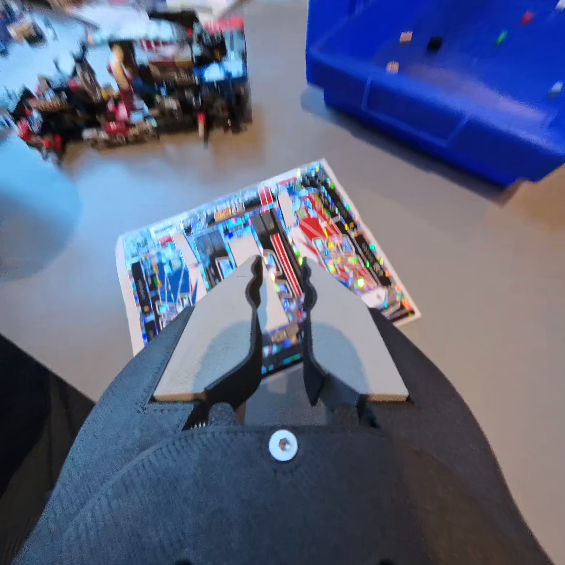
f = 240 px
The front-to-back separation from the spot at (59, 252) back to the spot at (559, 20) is 40 mm.
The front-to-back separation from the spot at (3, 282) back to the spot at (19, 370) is 45 mm.
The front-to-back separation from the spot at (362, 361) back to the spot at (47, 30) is 274 mm.
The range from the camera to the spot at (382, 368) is 71 mm.
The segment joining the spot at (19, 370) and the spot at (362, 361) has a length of 360 mm.
